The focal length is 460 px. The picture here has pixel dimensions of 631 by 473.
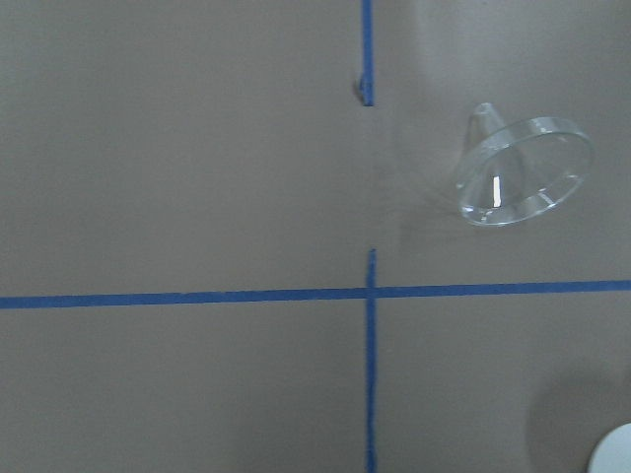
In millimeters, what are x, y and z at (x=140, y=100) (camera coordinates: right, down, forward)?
(-159, -126, 415)

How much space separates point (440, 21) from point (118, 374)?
442 millimetres

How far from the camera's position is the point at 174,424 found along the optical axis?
1.274ft

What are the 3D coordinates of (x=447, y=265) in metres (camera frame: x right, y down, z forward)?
(0.121, 0.024, 0.424)

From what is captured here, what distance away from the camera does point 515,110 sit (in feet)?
1.464

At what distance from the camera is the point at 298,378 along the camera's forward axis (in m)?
0.401

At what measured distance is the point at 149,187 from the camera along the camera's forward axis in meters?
0.407

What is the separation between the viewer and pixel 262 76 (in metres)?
0.428

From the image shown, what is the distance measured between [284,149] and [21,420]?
321 mm

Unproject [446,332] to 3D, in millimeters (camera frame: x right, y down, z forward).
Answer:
(118, 85, 417)

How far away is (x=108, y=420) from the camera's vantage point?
384mm

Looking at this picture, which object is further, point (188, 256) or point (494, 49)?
point (494, 49)

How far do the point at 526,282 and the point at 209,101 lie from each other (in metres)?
0.339

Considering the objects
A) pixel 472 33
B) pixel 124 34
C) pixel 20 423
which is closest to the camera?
pixel 20 423

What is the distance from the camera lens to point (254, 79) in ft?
1.400

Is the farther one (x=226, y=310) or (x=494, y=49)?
(x=494, y=49)

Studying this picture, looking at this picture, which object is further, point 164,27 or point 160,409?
point 164,27

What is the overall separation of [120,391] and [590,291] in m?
0.434

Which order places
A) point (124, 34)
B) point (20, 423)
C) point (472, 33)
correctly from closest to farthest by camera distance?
point (20, 423)
point (124, 34)
point (472, 33)

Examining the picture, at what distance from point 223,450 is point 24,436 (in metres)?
0.164

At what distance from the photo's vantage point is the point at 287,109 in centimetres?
42.7

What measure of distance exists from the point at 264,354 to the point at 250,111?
0.721 ft

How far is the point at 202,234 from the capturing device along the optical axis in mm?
407
